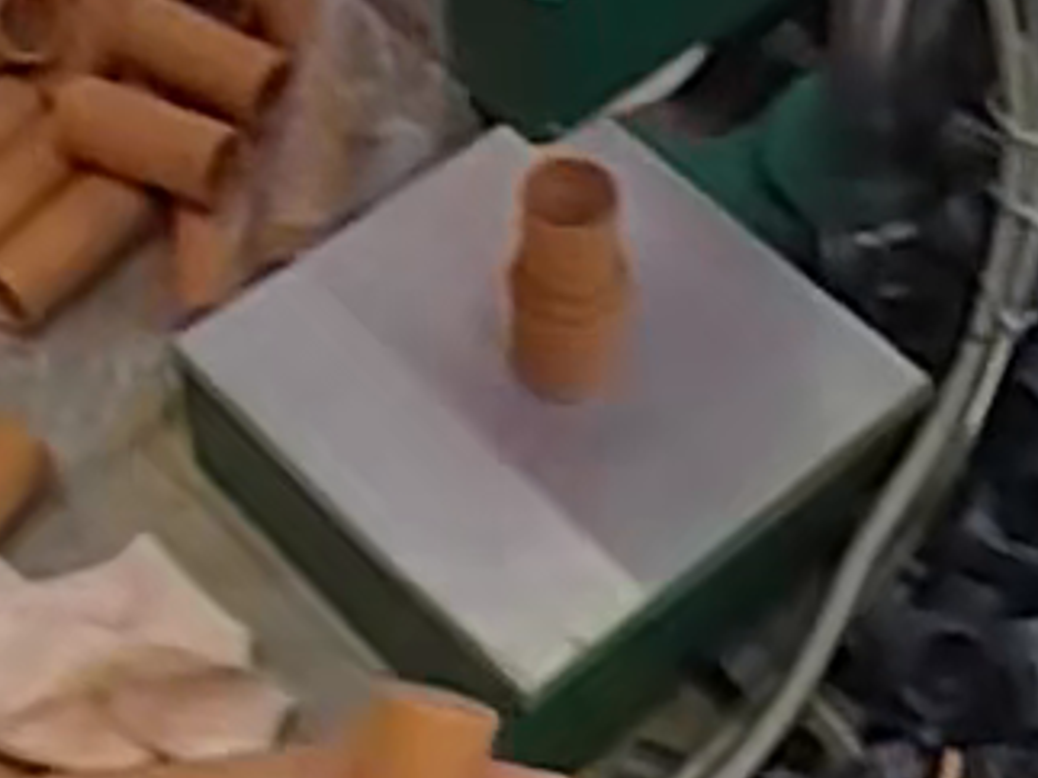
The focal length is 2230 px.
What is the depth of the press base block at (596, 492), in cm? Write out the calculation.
Edges: (374, 207), (760, 624)
Actual span ≈ 13.2 cm
Span in the image = √((760 − 374)² + (624 − 207)²) = 568 px
Depth = focal length × actual span / span in the image = 2230 × 13.2 / 568 = 51.8 cm
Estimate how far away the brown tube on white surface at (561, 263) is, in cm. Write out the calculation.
Edges: (567, 151), (567, 405)
Actual span ≈ 5.4 cm
Span in the image = 405 − 151 = 254 px
Depth = focal length × actual span / span in the image = 2230 × 5.4 / 254 = 47.4 cm
